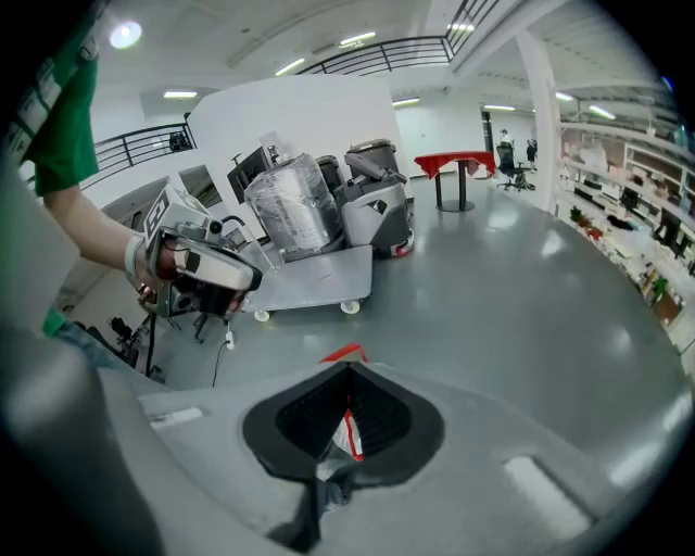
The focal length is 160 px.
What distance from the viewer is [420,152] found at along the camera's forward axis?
3802mm

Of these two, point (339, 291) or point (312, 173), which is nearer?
point (339, 291)

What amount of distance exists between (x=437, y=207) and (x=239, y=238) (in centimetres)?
478.1

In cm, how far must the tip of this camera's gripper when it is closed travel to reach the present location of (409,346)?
81.4

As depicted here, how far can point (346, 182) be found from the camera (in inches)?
45.85

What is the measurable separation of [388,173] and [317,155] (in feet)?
6.08

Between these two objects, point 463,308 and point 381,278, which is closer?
point 463,308

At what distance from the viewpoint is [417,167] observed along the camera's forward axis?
4.10 metres

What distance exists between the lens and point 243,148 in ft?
7.50

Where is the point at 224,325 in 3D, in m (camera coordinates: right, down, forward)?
(-1.290, 0.441, 1.445)

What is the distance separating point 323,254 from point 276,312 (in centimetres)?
66.5

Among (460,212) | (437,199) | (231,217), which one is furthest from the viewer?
(437,199)

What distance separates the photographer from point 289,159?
4.231ft

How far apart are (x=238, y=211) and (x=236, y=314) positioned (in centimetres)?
296.6

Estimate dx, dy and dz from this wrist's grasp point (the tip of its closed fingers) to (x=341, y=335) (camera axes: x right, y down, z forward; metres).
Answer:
(-0.037, 0.269, 0.880)

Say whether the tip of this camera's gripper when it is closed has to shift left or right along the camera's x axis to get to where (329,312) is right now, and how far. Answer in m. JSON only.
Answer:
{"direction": "left", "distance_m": 0.130}

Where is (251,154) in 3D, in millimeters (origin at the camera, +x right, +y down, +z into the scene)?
(-1614, -2127, 2090)

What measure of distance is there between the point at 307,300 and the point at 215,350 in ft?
3.52

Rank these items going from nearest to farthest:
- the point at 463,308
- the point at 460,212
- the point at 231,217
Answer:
the point at 463,308 < the point at 231,217 < the point at 460,212

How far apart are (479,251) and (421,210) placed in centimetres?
129.3

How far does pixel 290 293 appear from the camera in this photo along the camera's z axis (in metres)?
1.16

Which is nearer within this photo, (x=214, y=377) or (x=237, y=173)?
(x=214, y=377)

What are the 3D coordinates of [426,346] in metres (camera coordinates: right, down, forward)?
(0.396, 0.329, 0.767)

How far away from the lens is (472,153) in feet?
4.02

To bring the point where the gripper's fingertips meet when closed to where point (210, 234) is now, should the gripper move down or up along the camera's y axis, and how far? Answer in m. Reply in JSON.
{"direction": "up", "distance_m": 0.122}

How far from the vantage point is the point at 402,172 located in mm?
2202

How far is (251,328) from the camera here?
1.28 meters
